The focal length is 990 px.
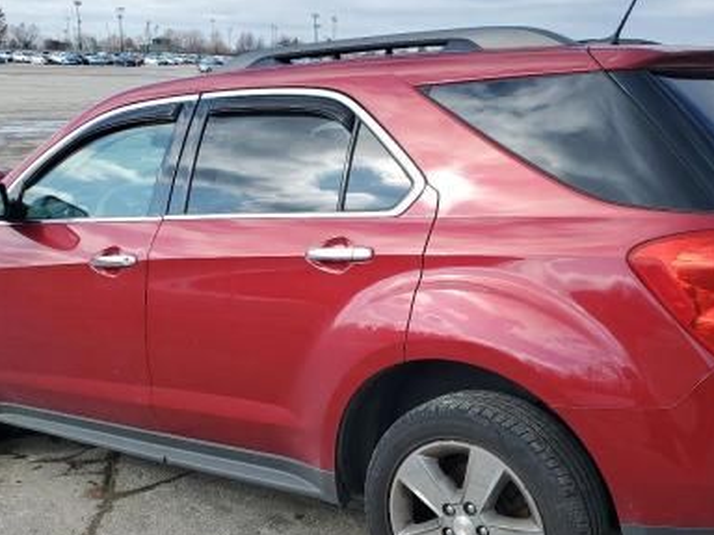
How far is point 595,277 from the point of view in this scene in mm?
2584

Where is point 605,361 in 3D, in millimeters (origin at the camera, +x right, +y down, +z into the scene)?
(644, 244, 2553)

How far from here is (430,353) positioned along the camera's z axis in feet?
9.27

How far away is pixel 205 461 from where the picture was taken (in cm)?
355

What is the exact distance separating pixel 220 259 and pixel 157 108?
774 mm

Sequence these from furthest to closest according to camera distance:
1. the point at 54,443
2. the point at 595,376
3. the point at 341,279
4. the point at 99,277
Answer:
the point at 54,443, the point at 99,277, the point at 341,279, the point at 595,376

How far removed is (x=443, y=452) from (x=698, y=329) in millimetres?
813

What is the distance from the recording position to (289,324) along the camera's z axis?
315 centimetres

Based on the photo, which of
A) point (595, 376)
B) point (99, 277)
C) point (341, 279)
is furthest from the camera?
point (99, 277)

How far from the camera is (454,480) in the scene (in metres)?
2.91

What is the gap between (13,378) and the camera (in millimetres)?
4151

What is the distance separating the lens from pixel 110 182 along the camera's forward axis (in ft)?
12.7

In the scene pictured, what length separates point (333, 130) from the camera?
323 cm

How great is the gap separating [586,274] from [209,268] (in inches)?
52.5

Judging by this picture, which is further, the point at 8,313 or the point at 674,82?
the point at 8,313

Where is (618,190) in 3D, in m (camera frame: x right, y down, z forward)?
(0.70, -0.21, 2.65)

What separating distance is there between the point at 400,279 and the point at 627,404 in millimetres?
748

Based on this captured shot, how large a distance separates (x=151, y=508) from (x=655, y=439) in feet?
7.08

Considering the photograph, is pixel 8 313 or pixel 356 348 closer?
pixel 356 348

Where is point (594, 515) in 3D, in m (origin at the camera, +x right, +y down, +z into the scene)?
(0.64, 0.67, 2.64)

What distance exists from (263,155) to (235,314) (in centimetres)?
56

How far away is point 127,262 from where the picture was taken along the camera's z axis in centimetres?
359
